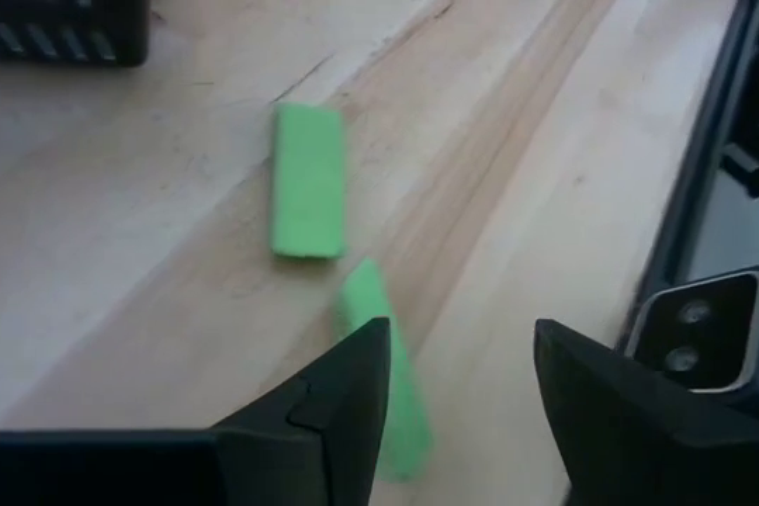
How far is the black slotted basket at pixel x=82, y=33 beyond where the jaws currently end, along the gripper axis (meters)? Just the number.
0.035
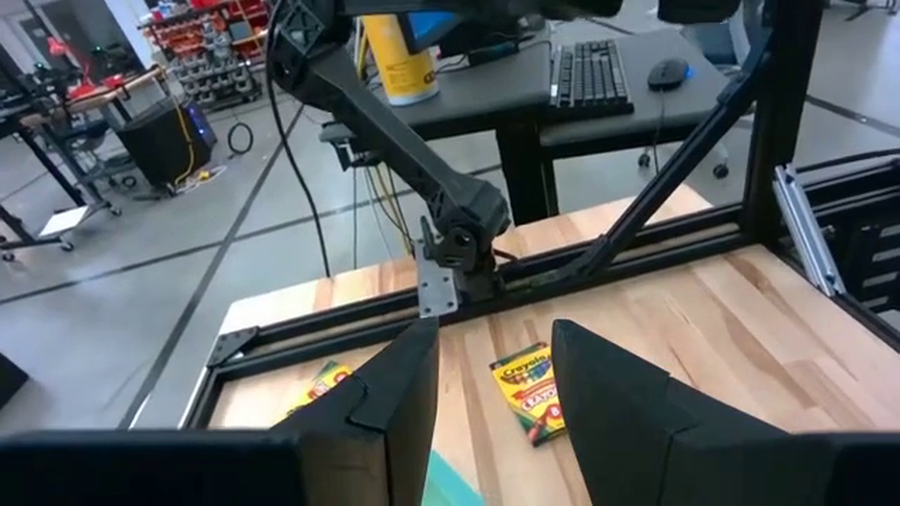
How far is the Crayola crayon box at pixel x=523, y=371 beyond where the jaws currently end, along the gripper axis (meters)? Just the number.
0.326
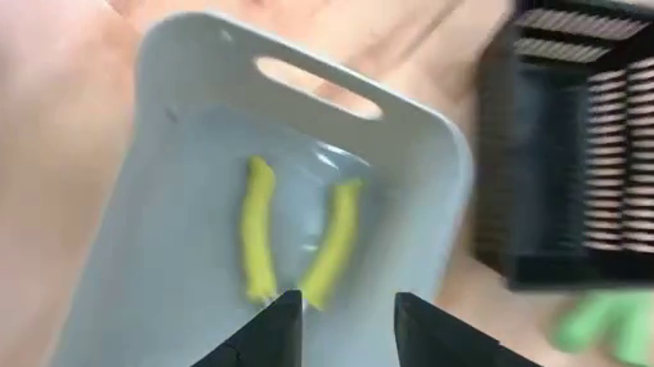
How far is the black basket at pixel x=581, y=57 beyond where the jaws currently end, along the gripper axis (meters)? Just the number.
0.186
